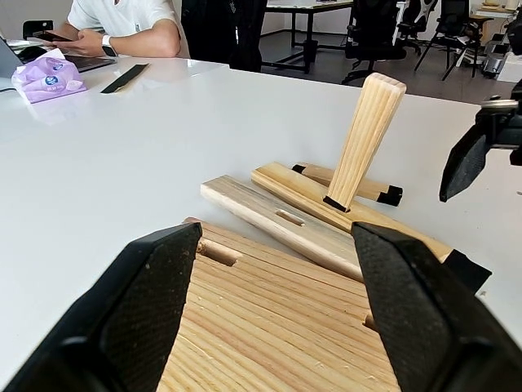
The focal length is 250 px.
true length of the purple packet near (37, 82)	12.4 cm
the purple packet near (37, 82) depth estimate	51.1 cm
